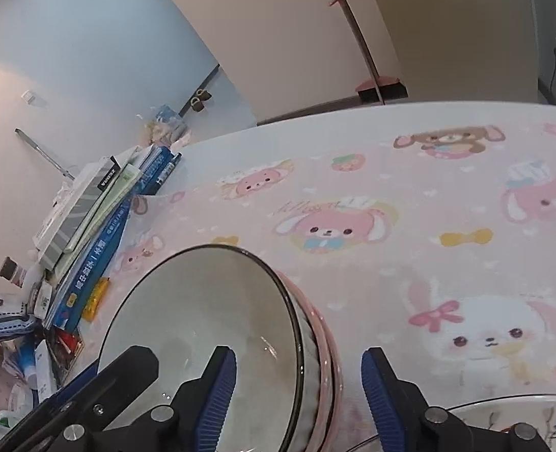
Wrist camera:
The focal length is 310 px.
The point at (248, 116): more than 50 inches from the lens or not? yes
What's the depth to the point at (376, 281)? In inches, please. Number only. 7.3
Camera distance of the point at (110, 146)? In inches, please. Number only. 87.5
